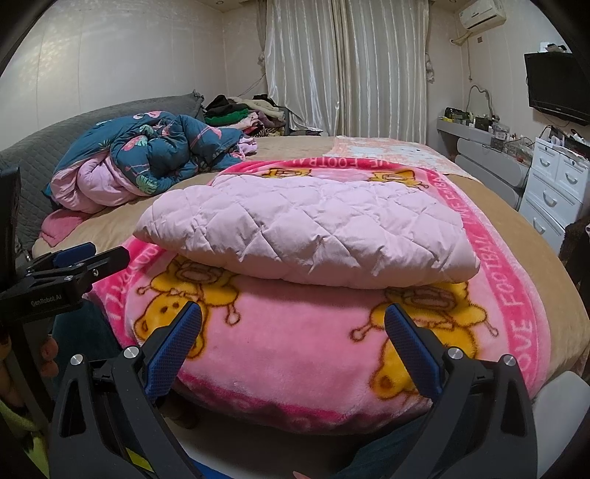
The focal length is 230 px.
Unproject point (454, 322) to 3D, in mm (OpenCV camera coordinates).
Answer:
(218, 110, 236)

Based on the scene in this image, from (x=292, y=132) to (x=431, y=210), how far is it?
271.5 cm

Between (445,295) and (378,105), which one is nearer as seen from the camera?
(445,295)

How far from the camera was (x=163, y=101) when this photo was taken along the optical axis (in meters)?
1.563

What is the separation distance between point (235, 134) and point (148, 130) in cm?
49.9

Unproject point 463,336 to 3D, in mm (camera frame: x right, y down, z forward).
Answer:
(221, 123, 213)

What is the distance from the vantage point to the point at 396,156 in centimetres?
109.4

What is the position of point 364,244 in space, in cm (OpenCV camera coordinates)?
(8.8, 0.2, 26.9)

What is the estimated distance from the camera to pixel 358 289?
0.308m

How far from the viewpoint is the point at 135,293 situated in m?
0.334

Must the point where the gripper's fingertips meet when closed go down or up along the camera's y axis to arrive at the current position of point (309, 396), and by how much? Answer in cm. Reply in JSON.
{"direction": "down", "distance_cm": 14.2}

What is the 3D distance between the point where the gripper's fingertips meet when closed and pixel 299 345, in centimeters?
15.7

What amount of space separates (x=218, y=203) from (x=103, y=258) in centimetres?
24.5

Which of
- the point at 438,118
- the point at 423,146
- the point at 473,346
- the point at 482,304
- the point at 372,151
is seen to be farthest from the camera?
the point at 438,118

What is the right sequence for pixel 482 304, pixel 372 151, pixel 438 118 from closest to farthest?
pixel 482 304 < pixel 372 151 < pixel 438 118

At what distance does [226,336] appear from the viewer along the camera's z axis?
0.275m

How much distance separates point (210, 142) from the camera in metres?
0.971

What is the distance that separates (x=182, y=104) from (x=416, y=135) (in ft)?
9.182

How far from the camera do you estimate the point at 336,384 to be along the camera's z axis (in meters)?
0.218

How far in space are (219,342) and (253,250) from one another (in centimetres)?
13.5

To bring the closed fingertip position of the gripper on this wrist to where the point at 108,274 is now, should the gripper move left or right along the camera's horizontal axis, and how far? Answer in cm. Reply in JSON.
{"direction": "left", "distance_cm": 14.1}

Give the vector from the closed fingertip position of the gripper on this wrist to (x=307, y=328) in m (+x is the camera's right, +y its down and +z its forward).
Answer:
(0.017, 0.074, 0.145)

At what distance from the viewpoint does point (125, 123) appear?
783 mm

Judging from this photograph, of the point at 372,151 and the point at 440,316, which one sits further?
the point at 372,151

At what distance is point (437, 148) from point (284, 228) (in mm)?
3179

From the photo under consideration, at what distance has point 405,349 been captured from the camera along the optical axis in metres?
0.091

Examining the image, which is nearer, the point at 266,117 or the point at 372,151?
the point at 372,151
